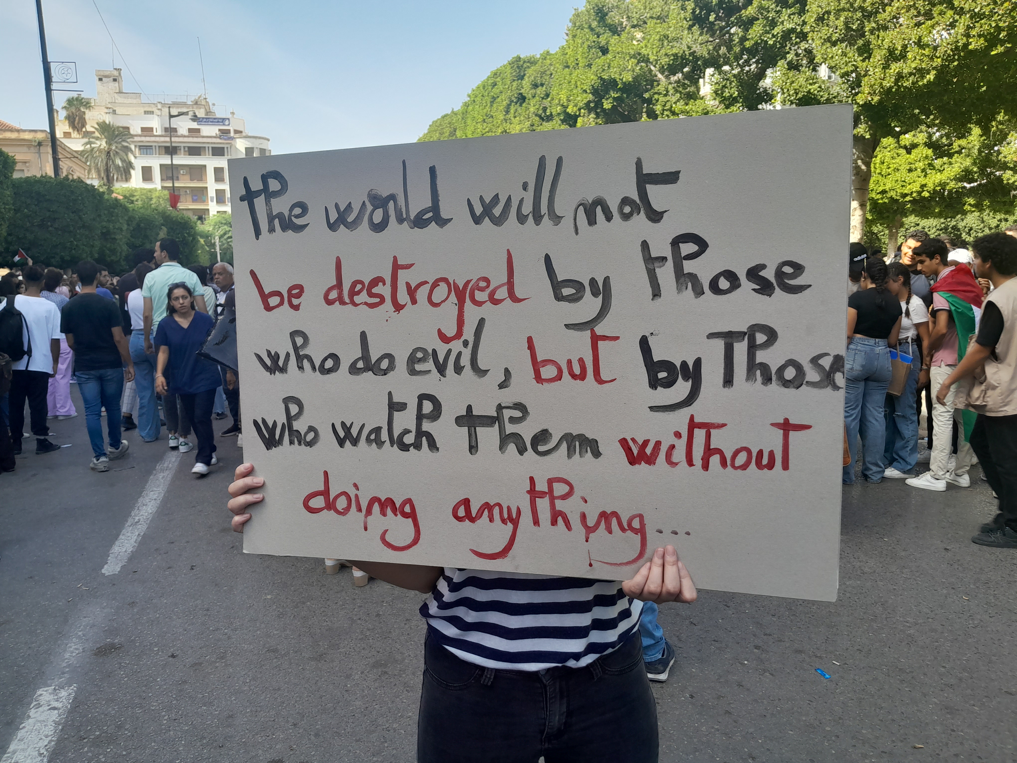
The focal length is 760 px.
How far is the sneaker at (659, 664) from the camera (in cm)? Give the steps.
Opposite edges: (665, 640), (665, 681)
Actual size parallel to the image plane: about 16.7 cm
Size in pixels = 681 - 640 = 41 px
Depth = focal length * actual size / size in pixels = 760 * 16.7 / 41 = 309.6 cm
